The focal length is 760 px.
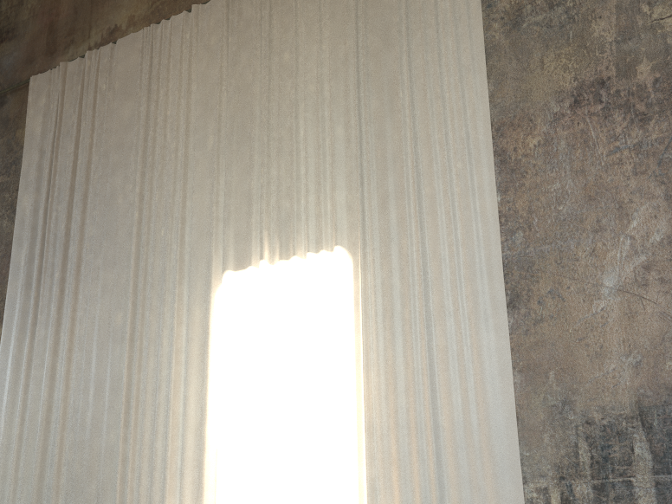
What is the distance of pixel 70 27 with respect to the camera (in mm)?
13237

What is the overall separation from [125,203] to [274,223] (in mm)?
2647

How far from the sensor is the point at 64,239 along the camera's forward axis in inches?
447

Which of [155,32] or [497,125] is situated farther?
[155,32]

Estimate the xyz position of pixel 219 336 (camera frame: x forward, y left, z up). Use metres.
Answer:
(9.42, 1.44, -1.05)

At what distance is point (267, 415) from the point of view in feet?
28.3

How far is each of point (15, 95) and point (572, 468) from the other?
11105mm

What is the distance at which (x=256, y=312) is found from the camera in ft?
30.2

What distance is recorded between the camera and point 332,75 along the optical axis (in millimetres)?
9691

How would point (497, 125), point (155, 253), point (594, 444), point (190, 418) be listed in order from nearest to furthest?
point (594, 444) < point (497, 125) < point (190, 418) < point (155, 253)

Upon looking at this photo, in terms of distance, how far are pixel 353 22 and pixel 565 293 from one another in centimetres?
446

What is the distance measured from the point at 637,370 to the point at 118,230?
23.6 feet

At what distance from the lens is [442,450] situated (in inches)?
293

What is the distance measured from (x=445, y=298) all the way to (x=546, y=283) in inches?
40.8

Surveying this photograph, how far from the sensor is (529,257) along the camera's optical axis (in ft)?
25.6

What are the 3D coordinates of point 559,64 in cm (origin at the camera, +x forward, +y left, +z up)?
(836, -242, 201)

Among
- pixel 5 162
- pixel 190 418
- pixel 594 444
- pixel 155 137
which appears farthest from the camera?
pixel 5 162

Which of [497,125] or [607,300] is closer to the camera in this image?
[607,300]

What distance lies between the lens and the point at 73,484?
9806mm

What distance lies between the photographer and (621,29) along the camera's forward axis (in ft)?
26.6

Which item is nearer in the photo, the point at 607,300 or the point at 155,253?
the point at 607,300

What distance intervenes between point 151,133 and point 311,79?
2.65 meters

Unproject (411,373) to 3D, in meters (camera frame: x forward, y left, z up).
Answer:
(7.83, -0.79, -1.27)
